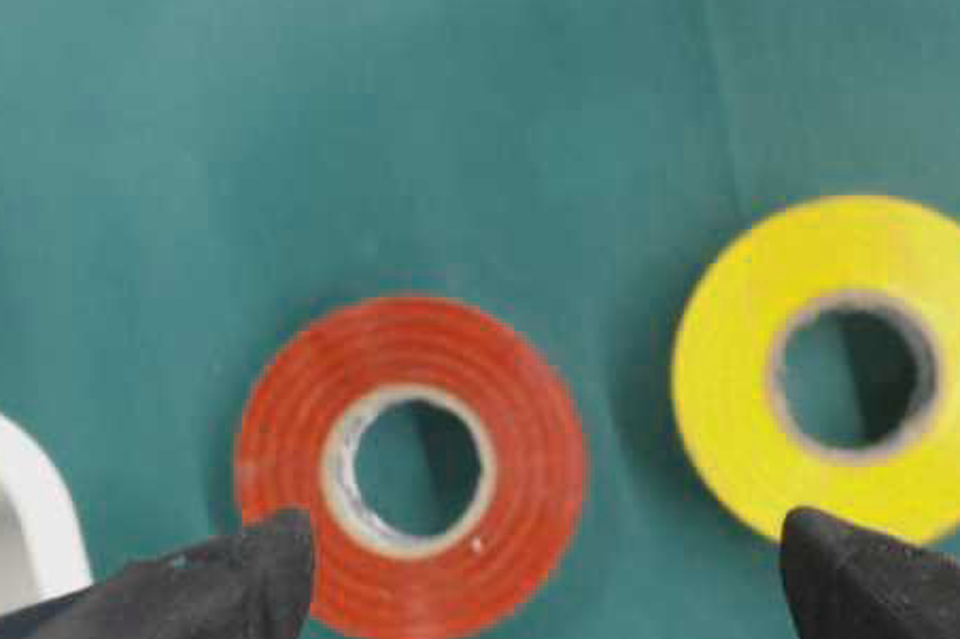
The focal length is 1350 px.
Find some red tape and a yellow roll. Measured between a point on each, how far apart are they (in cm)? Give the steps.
Red tape: at (381, 595), depth ≈ 29.3 cm
Yellow roll: at (890, 257), depth ≈ 28.1 cm
Offset in the image plane ≈ 12.9 cm
Depth offset = 29.3 − 28.1 = 1.2 cm
Total distance = √(offset in the image plane² + depth offset²) = √(12.9² + 1.2²) = 13.0 cm
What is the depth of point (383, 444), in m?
0.308
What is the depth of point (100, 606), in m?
0.124
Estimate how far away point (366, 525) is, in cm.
29.7
